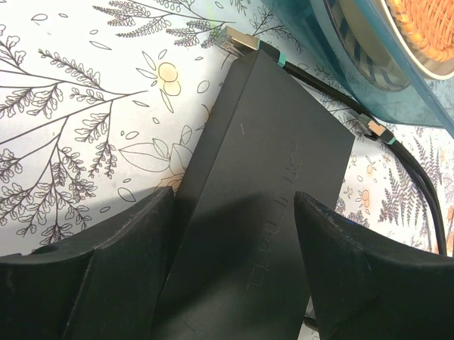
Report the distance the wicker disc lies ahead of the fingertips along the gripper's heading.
15.9 cm.

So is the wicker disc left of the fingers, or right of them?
Right.

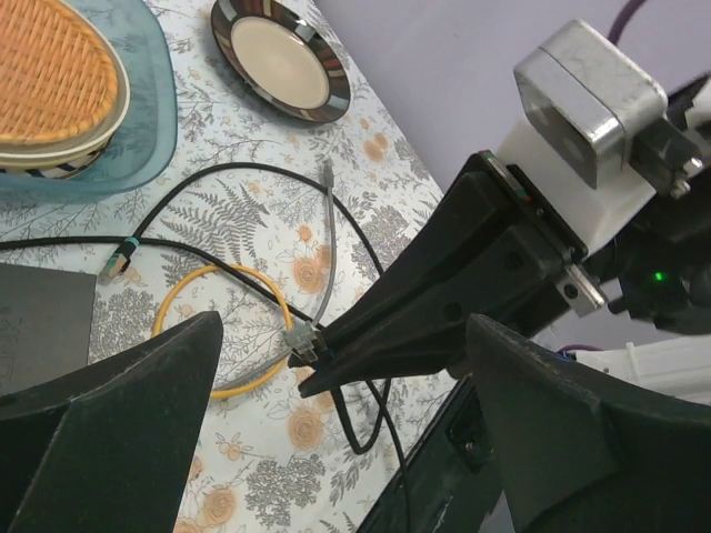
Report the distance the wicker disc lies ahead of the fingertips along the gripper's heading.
28.6 cm.

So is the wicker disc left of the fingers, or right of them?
Left.

